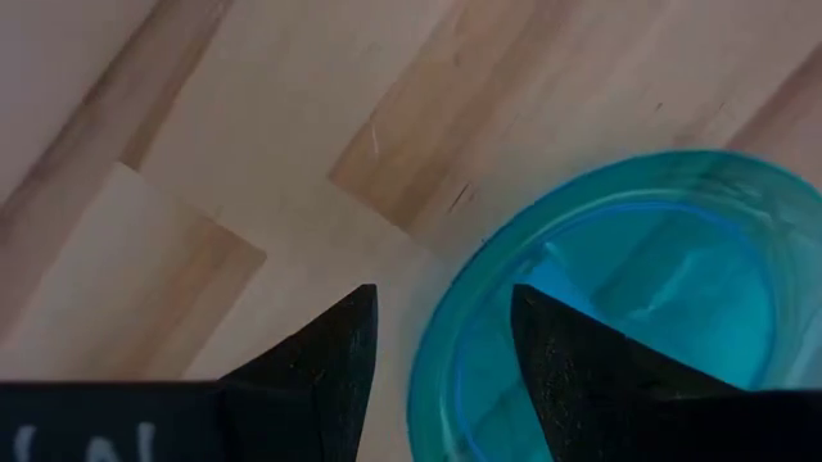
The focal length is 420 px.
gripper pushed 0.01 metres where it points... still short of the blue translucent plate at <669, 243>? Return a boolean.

True

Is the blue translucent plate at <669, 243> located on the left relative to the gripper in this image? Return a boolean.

False

